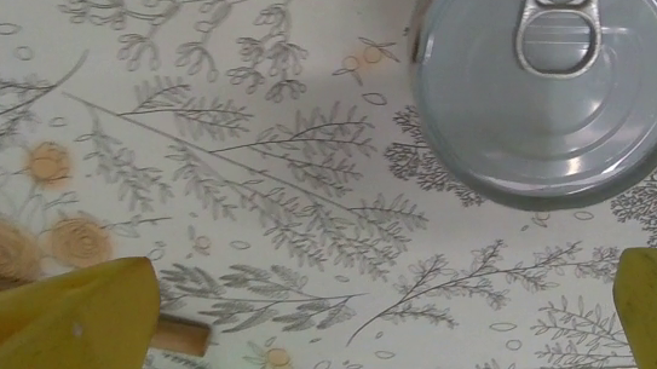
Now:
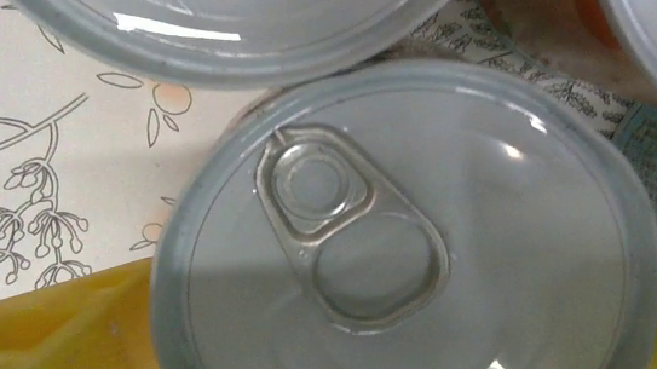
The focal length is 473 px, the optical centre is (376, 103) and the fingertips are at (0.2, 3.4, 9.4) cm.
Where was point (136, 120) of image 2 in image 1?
out of view
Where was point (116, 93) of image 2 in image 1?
out of view
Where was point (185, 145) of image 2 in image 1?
[381, 0]
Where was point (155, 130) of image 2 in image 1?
out of view
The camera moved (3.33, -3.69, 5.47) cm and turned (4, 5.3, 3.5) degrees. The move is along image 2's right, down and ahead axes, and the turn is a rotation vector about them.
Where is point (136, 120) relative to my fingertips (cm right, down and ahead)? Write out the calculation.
In image 1: out of view, so can't triangulate
Depth ~ 12.1 cm
Right of the camera = (x - centre x) * depth / focal length = (136 - 376) * 12.1 / 473 = -6.1 cm
Down from the camera = (y - centre y) * depth / focal length = (120 - 103) * 12.1 / 473 = 0.4 cm
Offset = (right, down, depth) - fingertips = (-6.1, 0.4, 12.1) - (0.2, 3.4, 9.4) = (-6.3, -3.0, 2.7) cm
Between the fingers? no
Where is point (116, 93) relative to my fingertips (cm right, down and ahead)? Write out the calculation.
In image 1: out of view, so can't triangulate
Depth ~ 12.0 cm
Right of the camera = (x - centre x) * depth / focal length = (116 - 376) * 12.0 / 473 = -6.6 cm
Down from the camera = (y - centre y) * depth / focal length = (93 - 103) * 12.0 / 473 = -0.3 cm
Offset = (right, down, depth) - fingertips = (-6.6, -0.3, 12.0) - (0.2, 3.4, 9.4) = (-6.8, -3.7, 2.6) cm
Between the fingers? no
